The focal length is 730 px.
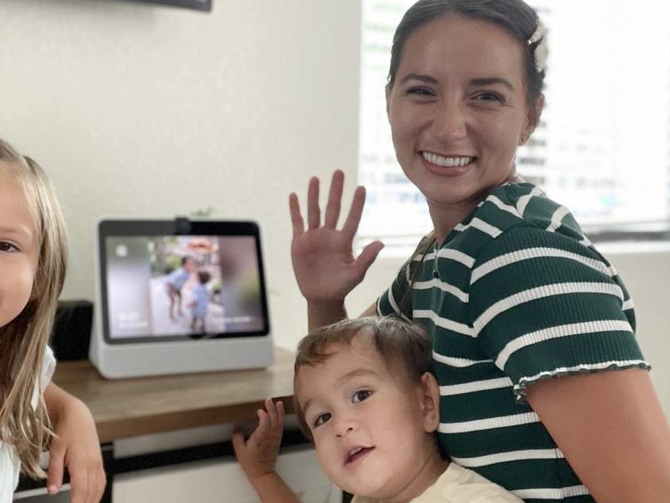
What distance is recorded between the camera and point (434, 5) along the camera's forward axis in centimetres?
97

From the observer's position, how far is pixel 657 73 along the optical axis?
2688 millimetres

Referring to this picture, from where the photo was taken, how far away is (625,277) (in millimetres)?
2507

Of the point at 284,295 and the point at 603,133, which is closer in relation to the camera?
the point at 284,295

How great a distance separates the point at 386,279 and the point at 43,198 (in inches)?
48.1

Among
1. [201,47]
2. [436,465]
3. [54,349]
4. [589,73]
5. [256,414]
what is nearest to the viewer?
[436,465]

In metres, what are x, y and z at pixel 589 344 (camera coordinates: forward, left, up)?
(0.74, -0.25, -0.09)

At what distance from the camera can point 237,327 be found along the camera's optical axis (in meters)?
1.41

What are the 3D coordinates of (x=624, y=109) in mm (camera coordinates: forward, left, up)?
(2627, -1010, 496)

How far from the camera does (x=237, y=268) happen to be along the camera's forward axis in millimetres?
1450

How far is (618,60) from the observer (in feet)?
8.45

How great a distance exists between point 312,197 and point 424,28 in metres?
0.37

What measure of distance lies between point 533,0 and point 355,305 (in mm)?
1203

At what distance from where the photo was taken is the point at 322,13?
1.80m

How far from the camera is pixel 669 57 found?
8.88 ft

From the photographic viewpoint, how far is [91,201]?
4.90 ft

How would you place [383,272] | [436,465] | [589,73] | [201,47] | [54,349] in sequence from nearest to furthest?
[436,465], [54,349], [201,47], [383,272], [589,73]

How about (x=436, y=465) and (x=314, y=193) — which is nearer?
(x=436, y=465)

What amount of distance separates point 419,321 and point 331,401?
0.16 metres

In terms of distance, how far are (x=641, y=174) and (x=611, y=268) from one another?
80.3 inches

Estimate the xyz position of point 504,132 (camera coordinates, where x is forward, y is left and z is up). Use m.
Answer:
(0.96, -0.22, 0.15)

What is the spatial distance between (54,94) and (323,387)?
87cm
